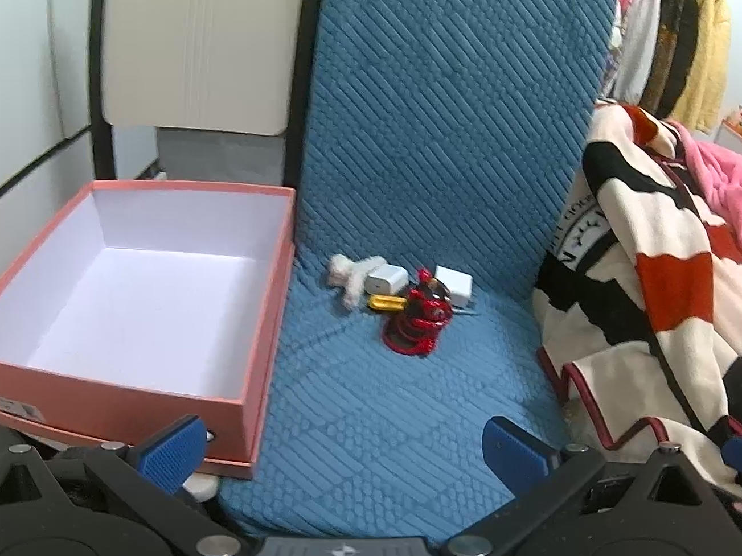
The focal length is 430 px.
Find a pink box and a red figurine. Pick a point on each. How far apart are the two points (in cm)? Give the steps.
Pink box: at (139, 314), depth ≈ 52.7 cm
Red figurine: at (411, 332), depth ≈ 52.7 cm
Offset across the image ≈ 35.6 cm
Depth offset = 52.7 − 52.7 = 0.0 cm
Total distance = √(offset across the image² + depth offset²) = √(35.6² + 0.0²) = 35.6 cm
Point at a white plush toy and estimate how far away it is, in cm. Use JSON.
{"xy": [345, 272], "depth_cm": 59.3}
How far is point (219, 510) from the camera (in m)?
0.381
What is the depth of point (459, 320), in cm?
59.9
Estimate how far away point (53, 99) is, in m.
0.557
